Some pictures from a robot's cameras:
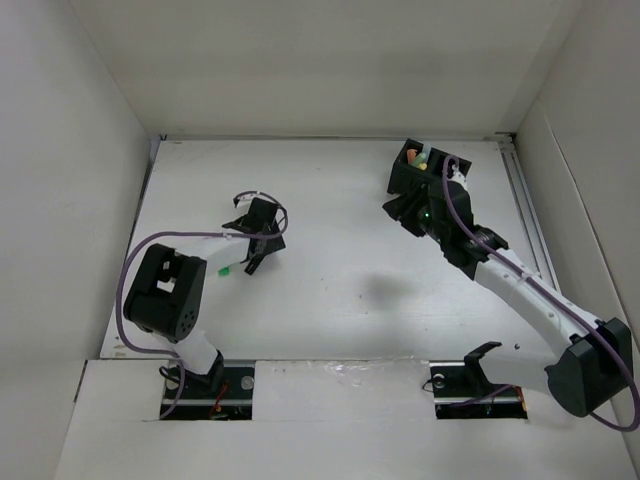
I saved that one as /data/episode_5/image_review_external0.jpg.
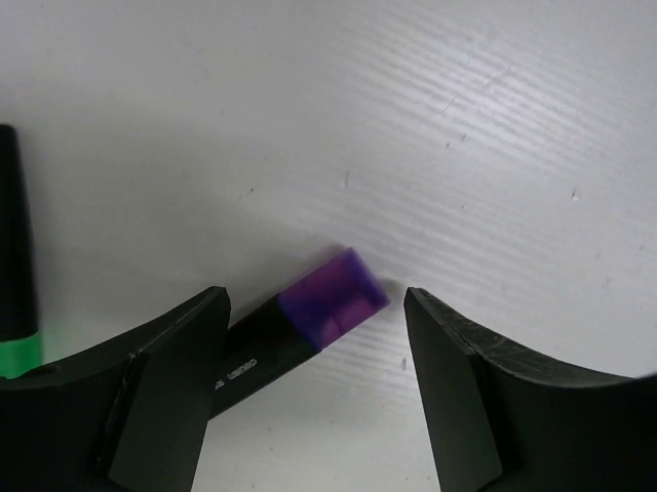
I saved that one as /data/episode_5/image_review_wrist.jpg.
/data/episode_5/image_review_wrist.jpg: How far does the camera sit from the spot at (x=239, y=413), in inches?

It's about 6.5 inches away.

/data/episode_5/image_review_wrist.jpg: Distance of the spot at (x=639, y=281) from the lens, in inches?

It's 6.4 inches away.

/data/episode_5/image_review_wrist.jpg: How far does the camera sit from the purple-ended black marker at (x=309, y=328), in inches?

It's roughly 5.7 inches from the lens.

